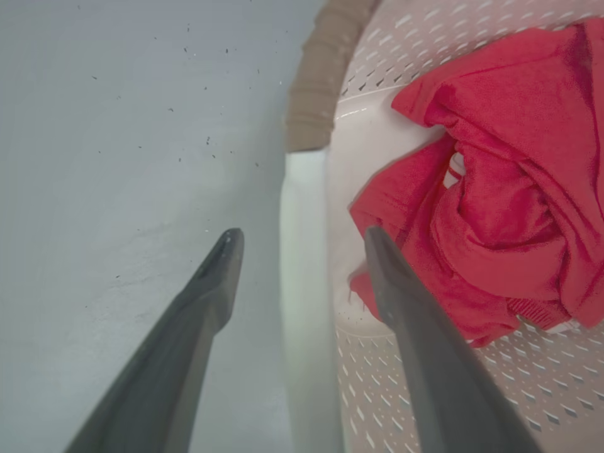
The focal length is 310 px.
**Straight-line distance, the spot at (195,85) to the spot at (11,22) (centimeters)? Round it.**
About 13 centimeters, straight-line.

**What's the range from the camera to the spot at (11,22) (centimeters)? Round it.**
I'd say 21 centimeters.

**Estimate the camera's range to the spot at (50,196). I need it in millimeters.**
Maybe 232 millimeters.

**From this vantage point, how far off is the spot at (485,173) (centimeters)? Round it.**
About 19 centimeters from the camera.

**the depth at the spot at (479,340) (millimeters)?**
Around 228 millimeters.

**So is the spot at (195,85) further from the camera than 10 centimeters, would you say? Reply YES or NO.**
YES

